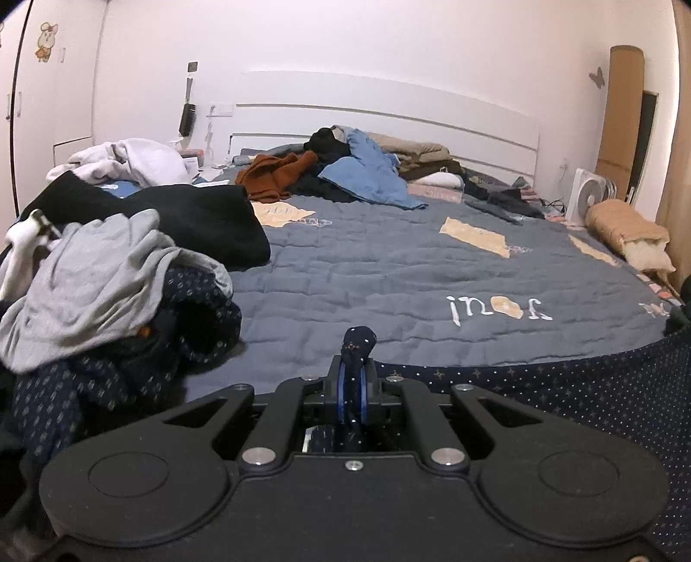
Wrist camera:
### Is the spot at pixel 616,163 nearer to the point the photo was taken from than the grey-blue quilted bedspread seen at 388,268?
No

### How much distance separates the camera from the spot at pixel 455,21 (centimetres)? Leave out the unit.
129.4

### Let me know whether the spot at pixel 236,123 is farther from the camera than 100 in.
No

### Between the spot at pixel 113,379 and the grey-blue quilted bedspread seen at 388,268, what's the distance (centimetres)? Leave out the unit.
45.3

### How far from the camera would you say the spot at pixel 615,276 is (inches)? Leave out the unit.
28.2

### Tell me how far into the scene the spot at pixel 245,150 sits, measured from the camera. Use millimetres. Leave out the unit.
1504

